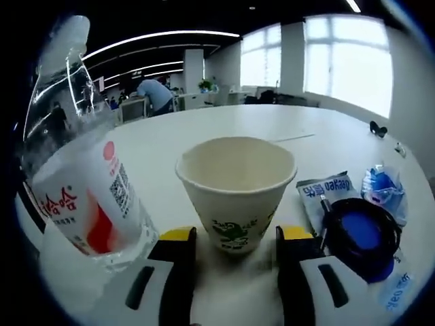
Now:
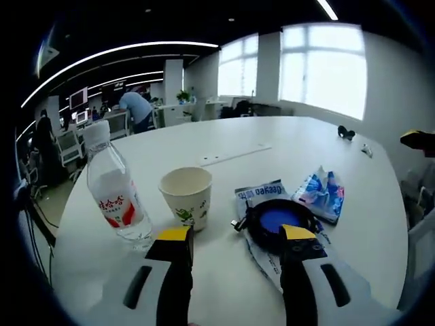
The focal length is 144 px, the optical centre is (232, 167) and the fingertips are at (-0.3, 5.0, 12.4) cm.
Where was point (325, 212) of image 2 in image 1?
[398, 216]
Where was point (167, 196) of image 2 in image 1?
[193, 190]
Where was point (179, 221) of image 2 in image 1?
[217, 239]
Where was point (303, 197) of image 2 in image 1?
[376, 196]
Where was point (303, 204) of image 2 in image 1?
[379, 205]
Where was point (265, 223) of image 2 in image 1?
[351, 234]
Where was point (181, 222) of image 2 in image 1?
[219, 241]
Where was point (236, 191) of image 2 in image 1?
[298, 185]
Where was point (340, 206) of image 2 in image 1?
[406, 209]
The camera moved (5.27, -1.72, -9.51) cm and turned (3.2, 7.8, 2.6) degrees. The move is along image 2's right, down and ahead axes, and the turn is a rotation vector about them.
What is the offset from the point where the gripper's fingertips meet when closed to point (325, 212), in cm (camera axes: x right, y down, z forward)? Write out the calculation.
In image 1: (398, 216)
Lens distortion: too large to triangulate
Depth ≈ 20.5 cm
Right of the camera ≈ 16.4 cm
Down from the camera ≈ 7.9 cm
Offset = (right, down, depth) - fingertips = (16.4, 7.9, 20.5) - (-0.3, 5.0, 12.4) = (16.7, 2.9, 8.1) cm
Between the fingers? no
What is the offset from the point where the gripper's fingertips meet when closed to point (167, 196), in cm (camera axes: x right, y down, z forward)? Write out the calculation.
In image 1: (193, 190)
Lens distortion: too large to triangulate
Depth ≈ 15.9 cm
Right of the camera ≈ -7.8 cm
Down from the camera ≈ 3.5 cm
Offset = (right, down, depth) - fingertips = (-7.8, 3.5, 15.9) - (-0.3, 5.0, 12.4) = (-7.5, -1.5, 3.5) cm
Between the fingers? no
